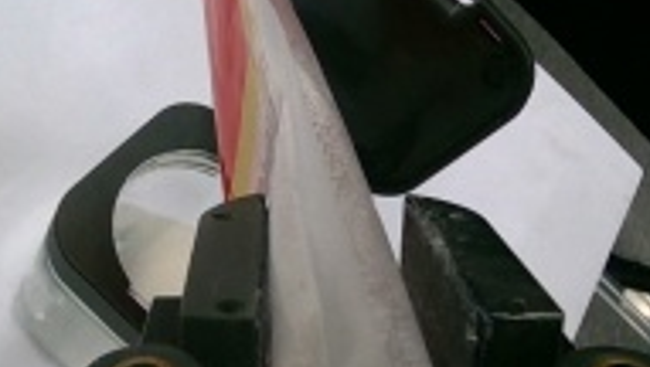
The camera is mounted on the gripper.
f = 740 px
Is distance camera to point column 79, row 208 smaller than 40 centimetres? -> yes
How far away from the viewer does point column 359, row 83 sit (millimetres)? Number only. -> 219
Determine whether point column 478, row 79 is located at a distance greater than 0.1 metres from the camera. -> yes
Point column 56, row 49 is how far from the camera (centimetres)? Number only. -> 30.7
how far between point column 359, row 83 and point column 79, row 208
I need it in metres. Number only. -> 0.088
